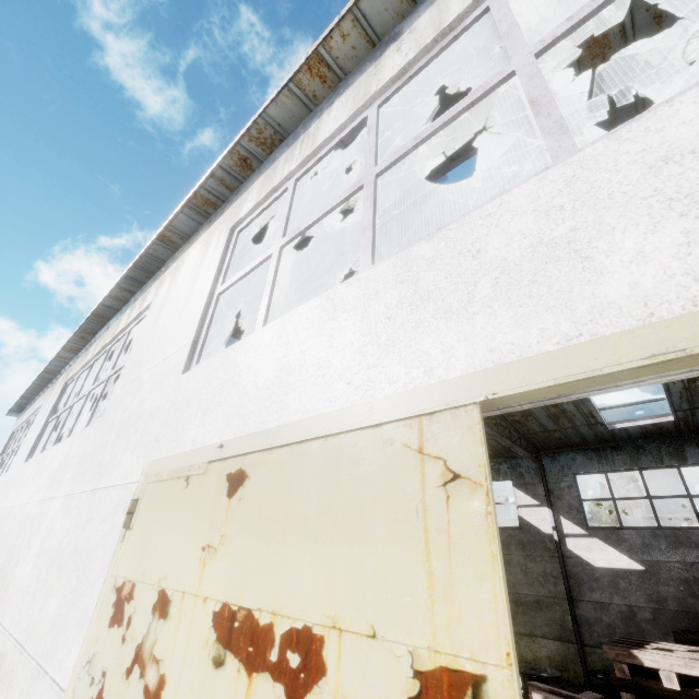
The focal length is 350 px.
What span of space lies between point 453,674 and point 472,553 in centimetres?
29

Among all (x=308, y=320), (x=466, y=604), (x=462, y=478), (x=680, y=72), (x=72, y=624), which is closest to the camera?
(x=466, y=604)

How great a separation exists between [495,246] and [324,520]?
4.33 ft

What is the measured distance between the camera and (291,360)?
84.6 inches

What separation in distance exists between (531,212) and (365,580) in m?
1.51

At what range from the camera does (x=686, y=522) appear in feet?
136

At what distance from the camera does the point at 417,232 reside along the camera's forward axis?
5.88 meters

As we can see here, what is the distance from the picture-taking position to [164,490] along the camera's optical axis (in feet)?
8.17

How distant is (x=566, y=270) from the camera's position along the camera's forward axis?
3.94 ft

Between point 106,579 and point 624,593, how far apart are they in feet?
53.4

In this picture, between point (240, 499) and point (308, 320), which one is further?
point (308, 320)

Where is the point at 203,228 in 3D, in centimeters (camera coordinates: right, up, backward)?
(-230, 191, -552)

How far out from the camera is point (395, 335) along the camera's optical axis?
5.33 feet

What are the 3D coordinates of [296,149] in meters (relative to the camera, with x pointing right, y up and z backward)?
(-0.60, 2.26, -3.94)

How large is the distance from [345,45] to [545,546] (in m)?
17.2

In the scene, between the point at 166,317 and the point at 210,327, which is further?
the point at 166,317

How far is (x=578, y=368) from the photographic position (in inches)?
39.9

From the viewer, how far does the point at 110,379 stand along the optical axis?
6.03 m

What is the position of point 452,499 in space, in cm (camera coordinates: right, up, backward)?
(32, -47, -110)

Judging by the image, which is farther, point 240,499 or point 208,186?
point 208,186

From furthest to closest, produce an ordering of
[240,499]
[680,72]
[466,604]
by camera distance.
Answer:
[680,72]
[240,499]
[466,604]

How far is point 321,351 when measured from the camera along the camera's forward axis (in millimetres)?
1975

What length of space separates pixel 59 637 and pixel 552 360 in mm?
4009
